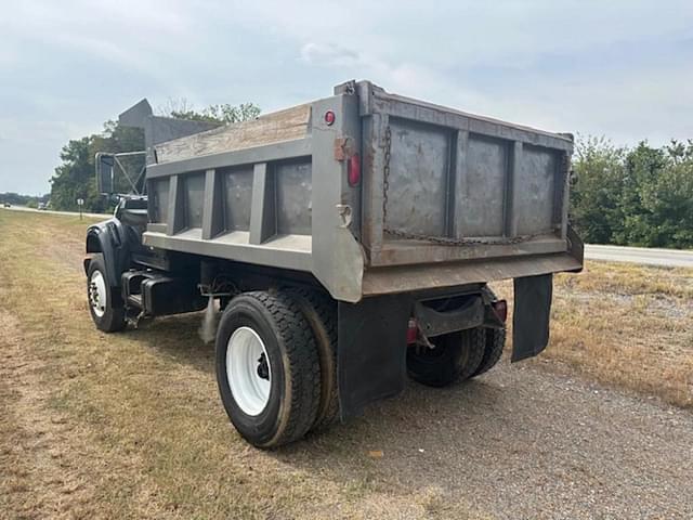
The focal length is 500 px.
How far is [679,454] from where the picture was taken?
10.4 feet

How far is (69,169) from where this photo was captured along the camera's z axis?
69250mm

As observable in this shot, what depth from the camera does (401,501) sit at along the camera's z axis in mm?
2623

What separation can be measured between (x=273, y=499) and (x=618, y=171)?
30111 millimetres

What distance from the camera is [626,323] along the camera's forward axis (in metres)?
6.26

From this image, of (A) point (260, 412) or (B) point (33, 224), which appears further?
(B) point (33, 224)

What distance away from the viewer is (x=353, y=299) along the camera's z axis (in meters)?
2.54

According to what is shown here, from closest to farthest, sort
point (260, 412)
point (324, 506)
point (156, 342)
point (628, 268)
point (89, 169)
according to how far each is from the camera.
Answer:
1. point (324, 506)
2. point (260, 412)
3. point (156, 342)
4. point (628, 268)
5. point (89, 169)

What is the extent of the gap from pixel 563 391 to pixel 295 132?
3055 millimetres

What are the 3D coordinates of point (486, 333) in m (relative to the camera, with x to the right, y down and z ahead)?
(1.16, 0.61, 4.18)

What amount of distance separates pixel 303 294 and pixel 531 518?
1737mm

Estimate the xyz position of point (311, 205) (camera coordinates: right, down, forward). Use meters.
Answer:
(-0.20, -0.31, 2.89)

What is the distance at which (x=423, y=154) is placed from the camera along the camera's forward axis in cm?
295

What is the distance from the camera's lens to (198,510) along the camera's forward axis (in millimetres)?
2465

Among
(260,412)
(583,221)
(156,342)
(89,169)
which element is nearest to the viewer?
(260,412)

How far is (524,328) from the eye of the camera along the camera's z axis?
12.4ft

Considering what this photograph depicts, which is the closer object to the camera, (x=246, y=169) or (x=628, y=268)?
(x=246, y=169)

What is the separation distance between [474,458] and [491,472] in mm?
178

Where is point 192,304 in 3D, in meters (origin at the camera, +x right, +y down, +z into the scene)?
(-1.53, 0.45, 4.99)

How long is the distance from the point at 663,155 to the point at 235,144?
29439mm

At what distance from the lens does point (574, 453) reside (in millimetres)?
3178

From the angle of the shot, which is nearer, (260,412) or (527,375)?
(260,412)

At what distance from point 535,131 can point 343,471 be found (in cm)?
262
